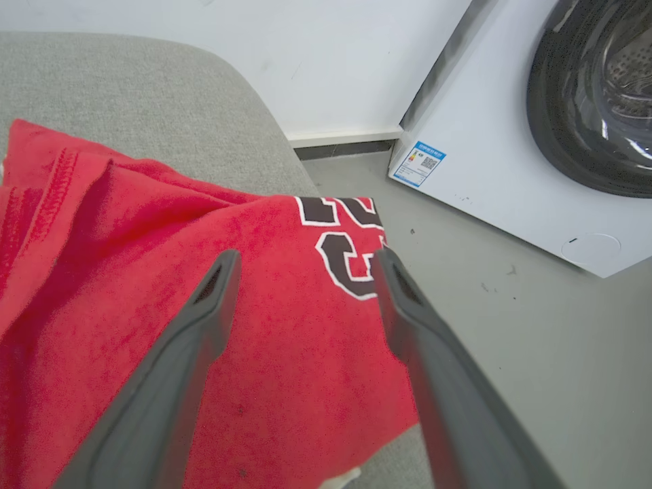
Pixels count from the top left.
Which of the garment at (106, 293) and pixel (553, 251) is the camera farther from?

Pixel (553, 251).

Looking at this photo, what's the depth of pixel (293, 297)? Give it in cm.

About 15.0 centimeters.

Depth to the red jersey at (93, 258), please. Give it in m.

About 0.123 meters.

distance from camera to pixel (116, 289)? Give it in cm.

About 12.3 centimeters.

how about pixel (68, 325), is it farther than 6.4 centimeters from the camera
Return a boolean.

True

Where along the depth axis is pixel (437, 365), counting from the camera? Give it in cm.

About 7.0 centimeters.

